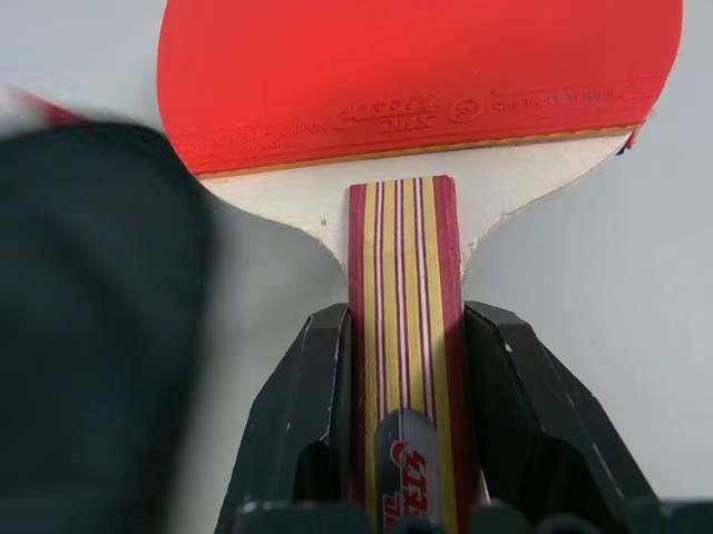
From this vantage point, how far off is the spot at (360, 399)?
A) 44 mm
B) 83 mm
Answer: B
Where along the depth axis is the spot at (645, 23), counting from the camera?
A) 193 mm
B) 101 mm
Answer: B
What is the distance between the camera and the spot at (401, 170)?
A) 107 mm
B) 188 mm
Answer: A
